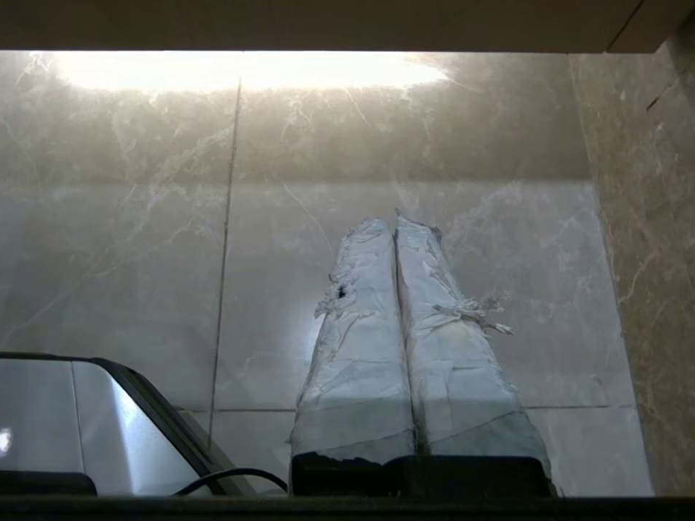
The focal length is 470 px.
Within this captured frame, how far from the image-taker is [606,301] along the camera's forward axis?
2.192 feet

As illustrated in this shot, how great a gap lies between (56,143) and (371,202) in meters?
0.51

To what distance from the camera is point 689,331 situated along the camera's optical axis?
0.53 m

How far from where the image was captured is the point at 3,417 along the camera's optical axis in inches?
15.09

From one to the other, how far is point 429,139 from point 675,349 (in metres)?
0.45

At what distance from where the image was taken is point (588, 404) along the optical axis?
2.049ft

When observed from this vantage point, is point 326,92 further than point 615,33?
Yes

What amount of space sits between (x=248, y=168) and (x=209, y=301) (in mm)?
219

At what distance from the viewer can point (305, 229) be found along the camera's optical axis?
0.70 meters

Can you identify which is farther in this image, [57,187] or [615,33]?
[57,187]

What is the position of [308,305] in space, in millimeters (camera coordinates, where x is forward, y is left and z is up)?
(671, 55, -64)

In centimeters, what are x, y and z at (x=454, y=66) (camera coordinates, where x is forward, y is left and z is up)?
(80.7, -18.6, 33.6)

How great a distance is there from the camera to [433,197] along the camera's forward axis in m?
0.72

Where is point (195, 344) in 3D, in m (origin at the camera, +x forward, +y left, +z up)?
(0.649, 0.209, -0.117)

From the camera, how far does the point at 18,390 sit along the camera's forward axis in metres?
0.39

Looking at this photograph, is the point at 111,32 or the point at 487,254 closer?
the point at 111,32

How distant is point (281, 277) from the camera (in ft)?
2.24

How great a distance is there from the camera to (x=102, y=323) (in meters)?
0.66

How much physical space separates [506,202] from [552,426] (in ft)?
1.08

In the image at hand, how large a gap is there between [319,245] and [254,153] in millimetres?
190

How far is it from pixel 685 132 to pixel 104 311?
2.566 feet
